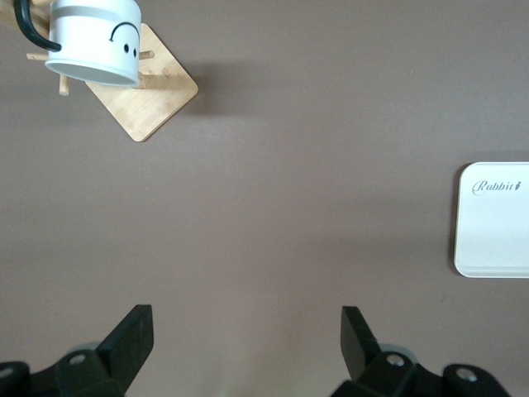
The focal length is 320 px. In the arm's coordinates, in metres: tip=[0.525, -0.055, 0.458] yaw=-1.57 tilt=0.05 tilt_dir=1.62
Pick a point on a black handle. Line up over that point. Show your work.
Black handle: at (22, 14)
Spot straight below the gripper: (274, 212)
Gap right in the image ≈ -0.213 m
Gap up in the image ≈ 0.223 m
Image right, in the arm's axes = (cos(yaw), sin(yaw)) = (cos(-1.57), sin(-1.57)) = (0.001, -1.000)
Image up, in the arm's axes = (-sin(yaw), cos(yaw)) = (1.000, 0.001)
Move = gap right × image right + gap up × image up = -0.213 × (0.001, -1.000) + 0.223 × (1.000, 0.001) = (0.223, 0.213) m
New position = tip + move = (0.525, -0.055) + (0.223, 0.213) = (0.748, 0.158) m
Distance to move = √(0.223² + 0.213²) = 0.308 m
Lined up before moving (within 0.02 m)? 0.308 ≥ 0.02, so no
